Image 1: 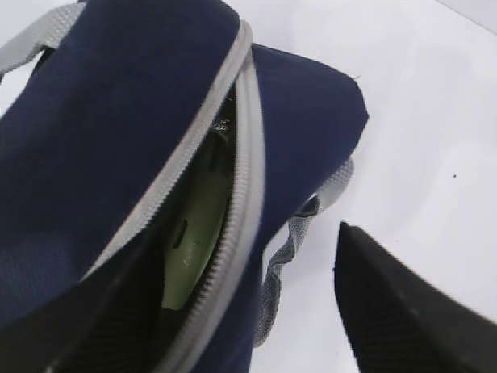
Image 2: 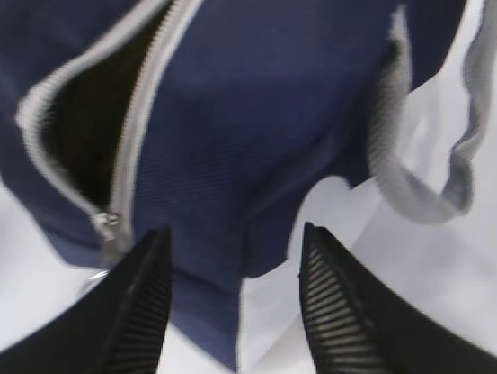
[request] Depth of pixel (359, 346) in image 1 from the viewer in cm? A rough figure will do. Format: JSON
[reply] {"answer_cm": 10}
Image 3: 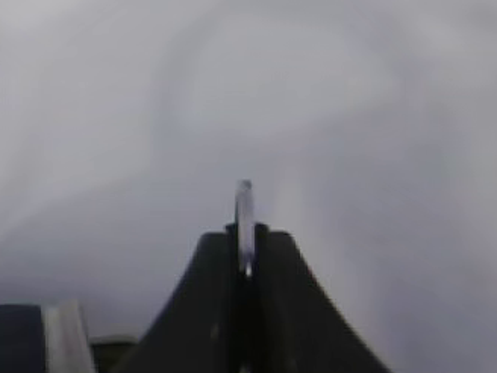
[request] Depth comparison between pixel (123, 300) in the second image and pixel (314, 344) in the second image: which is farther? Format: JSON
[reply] {"answer": "pixel (314, 344) in the second image"}
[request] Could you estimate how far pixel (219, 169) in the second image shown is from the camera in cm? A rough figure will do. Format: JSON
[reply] {"answer_cm": 12}
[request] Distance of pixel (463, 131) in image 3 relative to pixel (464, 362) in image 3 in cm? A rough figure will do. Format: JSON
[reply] {"answer_cm": 10}
